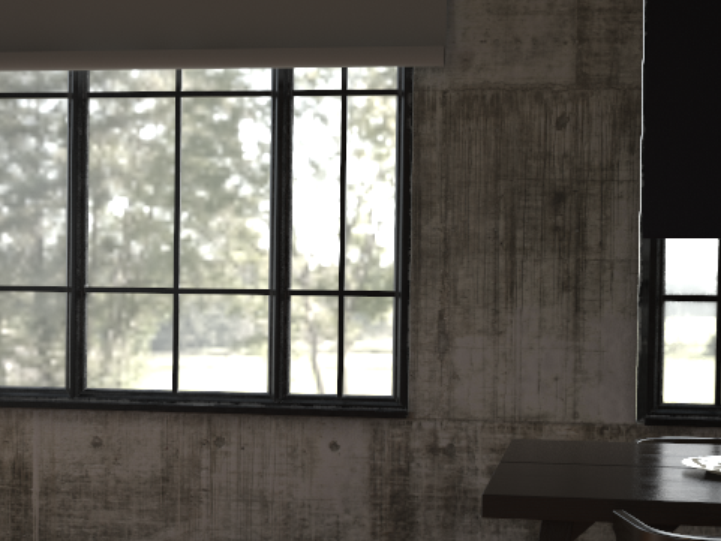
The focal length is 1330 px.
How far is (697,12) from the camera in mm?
6556

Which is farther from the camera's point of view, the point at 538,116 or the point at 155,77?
the point at 155,77

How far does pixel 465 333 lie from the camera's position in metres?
6.69

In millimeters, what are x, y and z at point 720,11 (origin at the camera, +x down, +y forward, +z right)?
(-1268, 6540, 1762)

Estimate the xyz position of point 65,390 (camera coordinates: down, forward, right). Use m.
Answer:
(0.65, 7.14, -1.58)

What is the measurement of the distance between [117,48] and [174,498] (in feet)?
7.74

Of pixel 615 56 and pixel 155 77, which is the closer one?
pixel 615 56

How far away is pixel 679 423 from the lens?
21.2ft

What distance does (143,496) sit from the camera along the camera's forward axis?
22.8 ft

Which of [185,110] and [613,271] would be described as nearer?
[613,271]

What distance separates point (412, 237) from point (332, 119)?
2.51ft

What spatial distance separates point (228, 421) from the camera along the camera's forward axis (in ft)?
22.6

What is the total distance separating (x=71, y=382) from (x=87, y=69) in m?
1.65

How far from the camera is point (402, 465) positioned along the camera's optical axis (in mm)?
6733

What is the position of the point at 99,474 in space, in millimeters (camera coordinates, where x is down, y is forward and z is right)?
(1077, 7000, -1377)

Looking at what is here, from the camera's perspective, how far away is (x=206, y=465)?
6.90 metres

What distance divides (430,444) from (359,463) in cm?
39

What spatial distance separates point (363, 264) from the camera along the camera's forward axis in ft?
22.6

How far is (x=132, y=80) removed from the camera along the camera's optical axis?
23.4ft

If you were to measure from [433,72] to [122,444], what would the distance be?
2520mm

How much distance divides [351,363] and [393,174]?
1.00 metres
